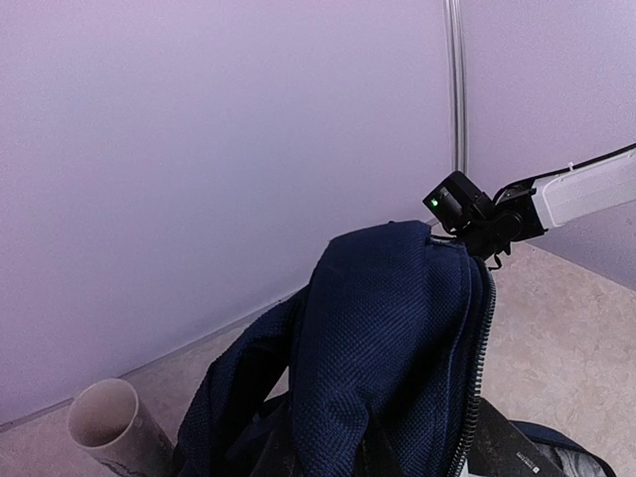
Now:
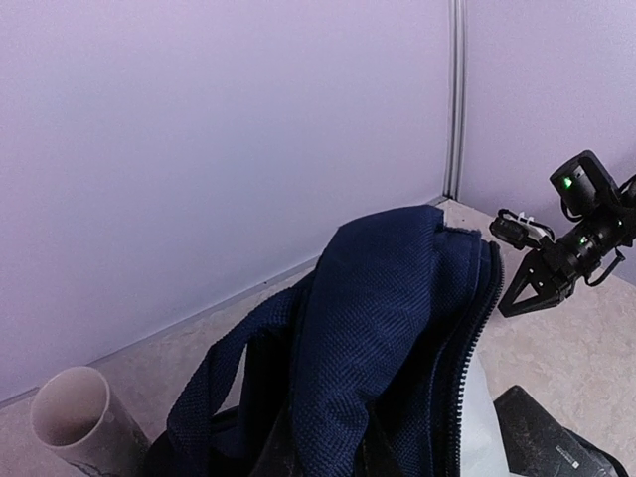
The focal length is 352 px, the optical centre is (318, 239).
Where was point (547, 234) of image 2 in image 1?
moved
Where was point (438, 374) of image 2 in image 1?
on the gripper
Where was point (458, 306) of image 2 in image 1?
on the gripper
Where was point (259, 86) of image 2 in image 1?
[266, 120]
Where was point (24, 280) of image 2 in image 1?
[57, 303]
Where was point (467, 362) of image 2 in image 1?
on the gripper
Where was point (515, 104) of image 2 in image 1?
[514, 119]
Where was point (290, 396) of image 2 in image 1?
on the gripper
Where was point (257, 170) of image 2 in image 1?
[268, 197]
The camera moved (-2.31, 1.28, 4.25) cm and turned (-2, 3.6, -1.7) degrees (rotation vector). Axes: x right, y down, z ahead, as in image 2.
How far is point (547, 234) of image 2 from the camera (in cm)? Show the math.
Match in image 1: it moved, so can't triangulate
Estimated depth ≈ 37.8 cm
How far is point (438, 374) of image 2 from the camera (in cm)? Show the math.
Match in image 1: it moves with the camera, so can't triangulate
Estimated depth ≈ 8.4 cm
